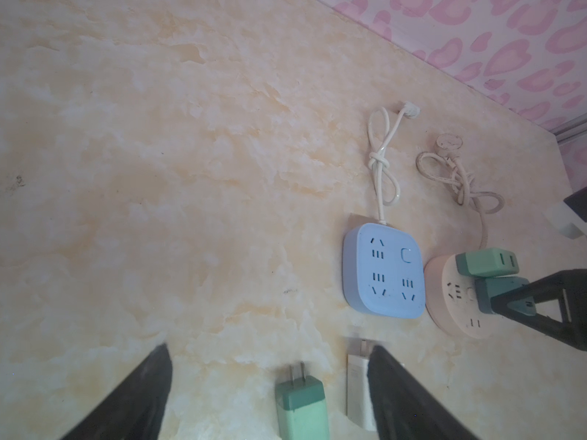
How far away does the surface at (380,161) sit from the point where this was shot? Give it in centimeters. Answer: It's roughly 35.1 cm from the lens.
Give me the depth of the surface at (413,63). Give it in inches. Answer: I'd say 20.2 in.
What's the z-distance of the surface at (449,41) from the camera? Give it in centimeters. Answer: 53.6 cm.
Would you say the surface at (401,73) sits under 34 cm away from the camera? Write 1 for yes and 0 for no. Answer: 0
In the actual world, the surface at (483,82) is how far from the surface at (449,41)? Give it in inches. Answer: About 5.8 in, straight-line.
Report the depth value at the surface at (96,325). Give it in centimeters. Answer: Around 18.9 cm.
